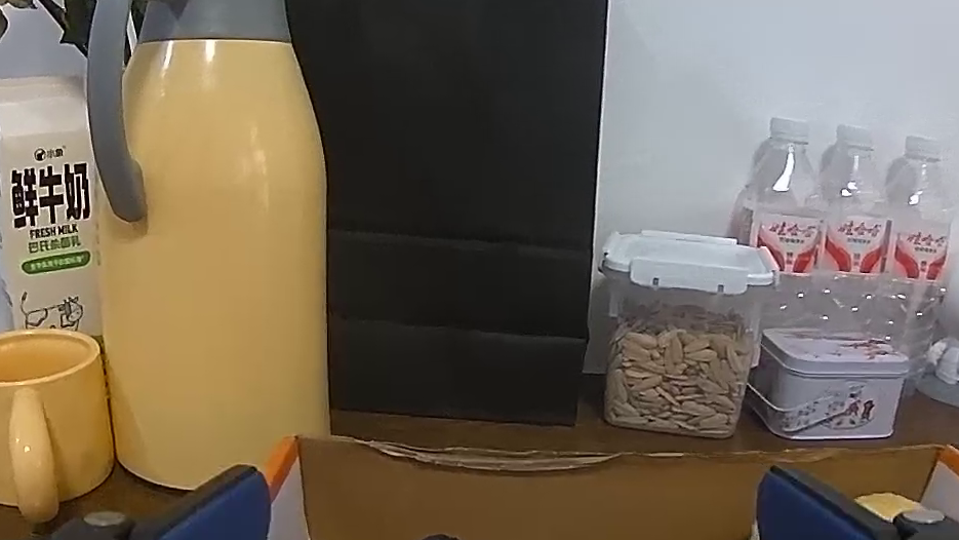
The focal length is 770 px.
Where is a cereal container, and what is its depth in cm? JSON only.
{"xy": [687, 303], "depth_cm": 50.1}
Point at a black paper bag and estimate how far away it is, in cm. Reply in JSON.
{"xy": [454, 71], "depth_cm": 49.3}
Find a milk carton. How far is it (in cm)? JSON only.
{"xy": [44, 178], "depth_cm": 44.0}
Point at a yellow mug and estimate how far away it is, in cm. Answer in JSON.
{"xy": [33, 405], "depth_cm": 32.9}
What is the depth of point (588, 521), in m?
0.344
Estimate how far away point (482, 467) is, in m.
0.334
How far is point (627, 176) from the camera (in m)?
0.616
